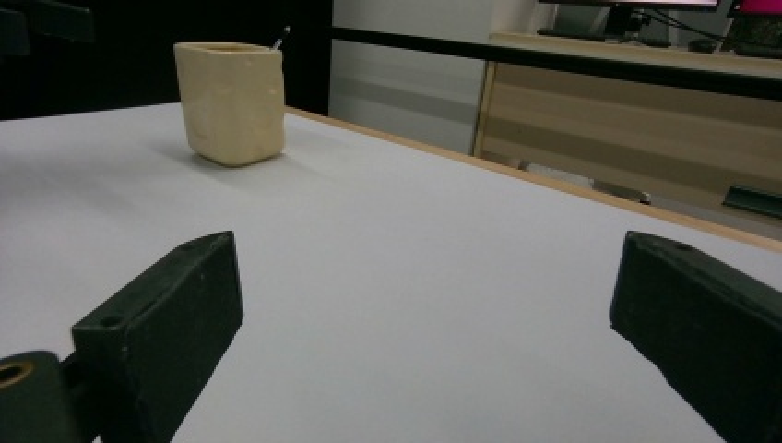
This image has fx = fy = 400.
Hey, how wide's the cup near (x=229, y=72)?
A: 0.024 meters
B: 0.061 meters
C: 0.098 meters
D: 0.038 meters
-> C
